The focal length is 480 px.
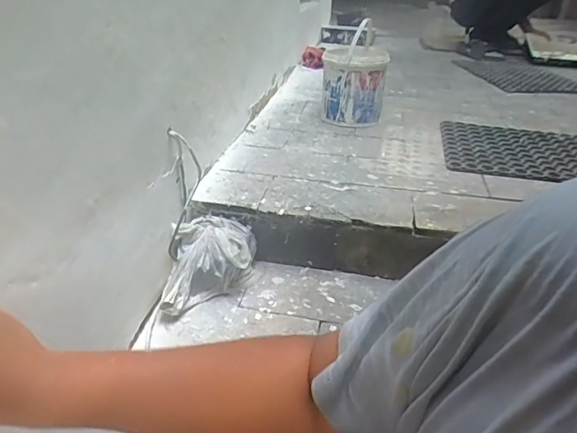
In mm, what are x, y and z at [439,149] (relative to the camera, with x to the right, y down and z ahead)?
(386, -172, 1235)

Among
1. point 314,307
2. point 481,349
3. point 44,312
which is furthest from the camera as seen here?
point 314,307

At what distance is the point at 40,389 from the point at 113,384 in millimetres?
53

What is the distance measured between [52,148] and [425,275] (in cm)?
44.0

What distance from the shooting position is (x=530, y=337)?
0.214m

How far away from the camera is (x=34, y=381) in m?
0.371

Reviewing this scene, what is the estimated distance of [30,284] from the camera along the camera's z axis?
521 mm

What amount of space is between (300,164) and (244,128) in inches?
9.87

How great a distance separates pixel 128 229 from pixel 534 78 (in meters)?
1.836

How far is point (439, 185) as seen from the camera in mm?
1057

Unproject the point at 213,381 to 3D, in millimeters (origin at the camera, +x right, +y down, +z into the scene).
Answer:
(-63, 140, 407)

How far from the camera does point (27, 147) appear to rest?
0.505 metres

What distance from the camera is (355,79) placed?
133.1 centimetres

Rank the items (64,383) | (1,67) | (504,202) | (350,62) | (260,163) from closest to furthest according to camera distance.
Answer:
(64,383) → (1,67) → (504,202) → (260,163) → (350,62)

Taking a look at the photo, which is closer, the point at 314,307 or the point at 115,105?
the point at 115,105

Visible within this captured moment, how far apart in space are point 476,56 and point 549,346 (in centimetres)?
244.8

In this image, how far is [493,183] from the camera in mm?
1073

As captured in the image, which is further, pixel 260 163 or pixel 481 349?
pixel 260 163

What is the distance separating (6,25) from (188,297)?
0.538m

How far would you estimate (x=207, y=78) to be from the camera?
3.299ft

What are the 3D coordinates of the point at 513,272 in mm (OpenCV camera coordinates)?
(105, 26, 226)

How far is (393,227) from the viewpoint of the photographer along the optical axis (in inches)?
36.17

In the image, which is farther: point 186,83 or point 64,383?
point 186,83
